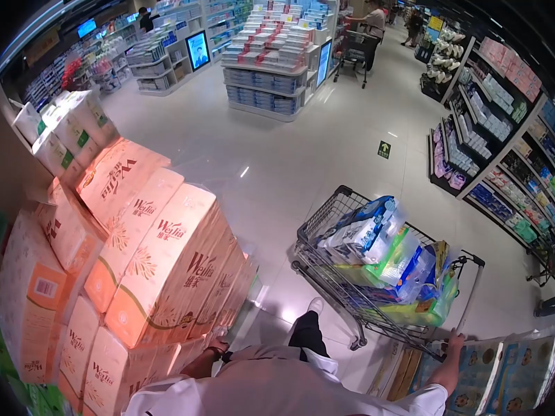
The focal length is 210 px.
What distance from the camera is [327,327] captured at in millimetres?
1346

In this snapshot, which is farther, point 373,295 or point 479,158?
point 479,158

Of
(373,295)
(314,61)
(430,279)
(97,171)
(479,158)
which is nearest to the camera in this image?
(97,171)

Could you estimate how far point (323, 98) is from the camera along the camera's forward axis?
2.506 m

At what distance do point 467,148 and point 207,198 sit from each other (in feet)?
7.512

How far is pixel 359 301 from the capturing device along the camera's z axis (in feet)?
2.725

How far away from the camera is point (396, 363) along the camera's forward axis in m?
1.009

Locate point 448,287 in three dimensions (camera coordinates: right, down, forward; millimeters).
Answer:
(617, 281, 544)

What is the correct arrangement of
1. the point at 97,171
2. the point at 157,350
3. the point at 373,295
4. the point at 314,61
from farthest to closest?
the point at 314,61 > the point at 373,295 > the point at 97,171 > the point at 157,350

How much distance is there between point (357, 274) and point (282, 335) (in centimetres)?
98.4

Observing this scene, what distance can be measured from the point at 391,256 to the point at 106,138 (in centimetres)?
100.6

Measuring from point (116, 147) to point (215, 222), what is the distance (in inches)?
17.31

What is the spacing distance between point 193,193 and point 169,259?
0.441ft

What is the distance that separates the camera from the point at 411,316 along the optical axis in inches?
24.58

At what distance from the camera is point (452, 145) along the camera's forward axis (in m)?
1.602

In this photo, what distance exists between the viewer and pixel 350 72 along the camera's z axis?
2.965 meters

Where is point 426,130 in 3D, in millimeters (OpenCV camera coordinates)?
(2045, -1103, 2287)

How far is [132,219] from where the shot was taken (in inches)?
14.19

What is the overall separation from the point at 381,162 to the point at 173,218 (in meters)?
2.194

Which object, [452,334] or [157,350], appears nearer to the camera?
[157,350]

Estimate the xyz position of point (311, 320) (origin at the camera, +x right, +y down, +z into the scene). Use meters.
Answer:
(0.212, 0.703, 1.198)

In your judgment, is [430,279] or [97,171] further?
[430,279]

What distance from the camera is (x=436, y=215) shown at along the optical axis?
1.734m
